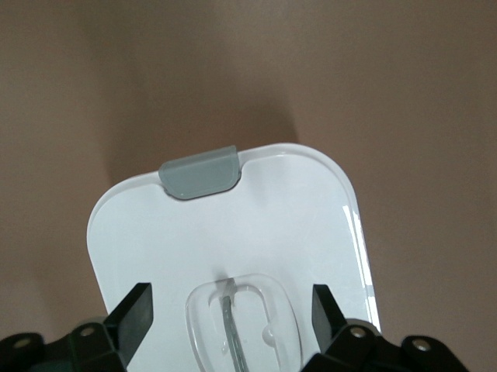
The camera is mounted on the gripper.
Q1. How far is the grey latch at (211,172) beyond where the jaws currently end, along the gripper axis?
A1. The forward distance from the fingertips along the gripper's pointing direction to the grey latch at (211,172) is 7.8 centimetres.

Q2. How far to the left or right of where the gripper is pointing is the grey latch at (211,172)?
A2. Measured left/right from the fingertips, the grey latch at (211,172) sits 2.1 centimetres to the left.

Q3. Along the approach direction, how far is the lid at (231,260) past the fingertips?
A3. The approach depth from the fingertips to the lid at (231,260) is about 8.9 centimetres.

